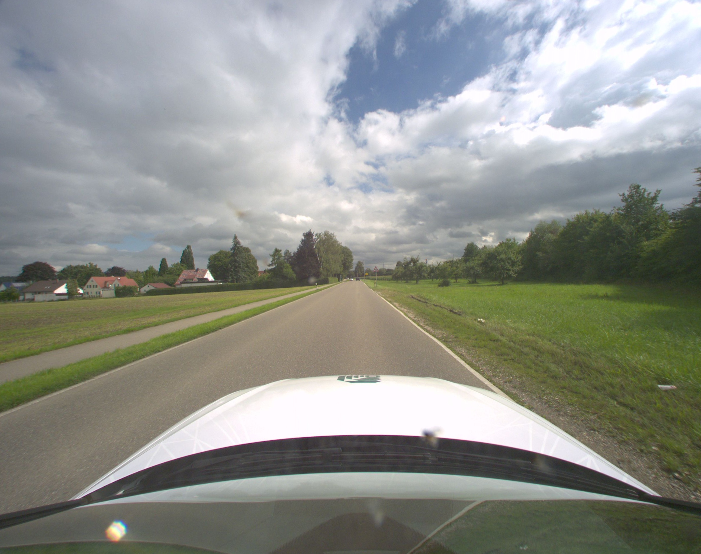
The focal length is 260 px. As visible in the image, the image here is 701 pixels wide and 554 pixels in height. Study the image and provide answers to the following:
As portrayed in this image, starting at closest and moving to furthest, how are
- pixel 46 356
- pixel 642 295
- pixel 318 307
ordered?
pixel 46 356
pixel 318 307
pixel 642 295

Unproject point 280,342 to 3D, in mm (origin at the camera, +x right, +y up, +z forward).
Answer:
(-1796, -1593, 6275)

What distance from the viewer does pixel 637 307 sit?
9543 millimetres

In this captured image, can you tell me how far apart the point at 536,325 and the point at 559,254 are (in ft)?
150

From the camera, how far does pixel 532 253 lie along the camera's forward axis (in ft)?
175

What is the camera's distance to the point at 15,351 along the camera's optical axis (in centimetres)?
955

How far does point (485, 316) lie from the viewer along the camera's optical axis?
881 cm

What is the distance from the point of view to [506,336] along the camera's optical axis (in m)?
6.52

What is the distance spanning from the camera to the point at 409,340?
246 inches

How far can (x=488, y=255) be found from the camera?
42.0m

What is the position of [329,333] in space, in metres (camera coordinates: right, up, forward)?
(-0.70, -1.58, 7.22)

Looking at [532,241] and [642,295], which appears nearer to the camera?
[642,295]

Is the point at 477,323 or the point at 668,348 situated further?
the point at 477,323

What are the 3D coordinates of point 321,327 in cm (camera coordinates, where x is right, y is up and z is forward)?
(-104, -157, 803)

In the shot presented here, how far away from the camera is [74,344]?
946cm

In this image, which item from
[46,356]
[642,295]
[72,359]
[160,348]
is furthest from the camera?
[642,295]

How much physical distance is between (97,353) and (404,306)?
1165 cm

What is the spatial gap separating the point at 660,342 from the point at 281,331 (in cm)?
830

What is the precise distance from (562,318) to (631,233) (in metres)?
33.4

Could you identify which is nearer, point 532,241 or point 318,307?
point 318,307

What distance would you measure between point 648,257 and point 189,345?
36119mm

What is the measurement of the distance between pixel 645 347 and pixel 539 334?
5.87 feet

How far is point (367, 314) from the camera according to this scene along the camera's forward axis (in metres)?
10.7
